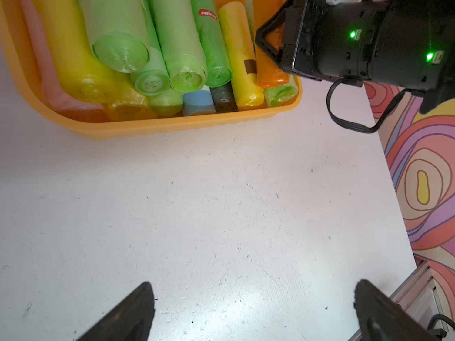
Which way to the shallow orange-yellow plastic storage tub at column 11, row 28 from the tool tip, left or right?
left

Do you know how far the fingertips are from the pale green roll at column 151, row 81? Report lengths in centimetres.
about 22.6 cm

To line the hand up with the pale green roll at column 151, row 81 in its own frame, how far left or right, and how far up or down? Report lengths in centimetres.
left by 11.0 cm / up by 7.7 cm

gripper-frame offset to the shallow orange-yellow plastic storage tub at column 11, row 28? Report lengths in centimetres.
left by 20.9 cm / up by 11.8 cm / forward by 15.1 cm

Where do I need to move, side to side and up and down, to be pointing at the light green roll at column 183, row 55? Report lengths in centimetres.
left by 7.6 cm / up by 10.1 cm

